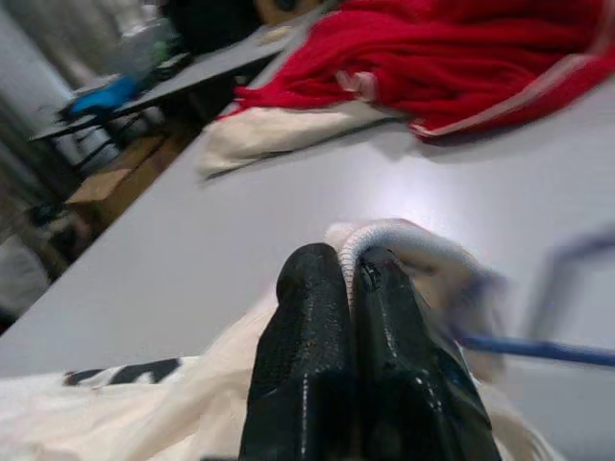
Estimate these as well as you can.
[request] Compare the depth of point [257, 164] and point [322, 309]; which is closer to the camera?
[reply] Point [322, 309]
[request] Where along the depth axis is point [297, 80], counting from the camera?
[reply] 0.607m
[request] What's farther from the viewpoint: point [415, 320] or point [527, 66]?
[reply] Point [527, 66]
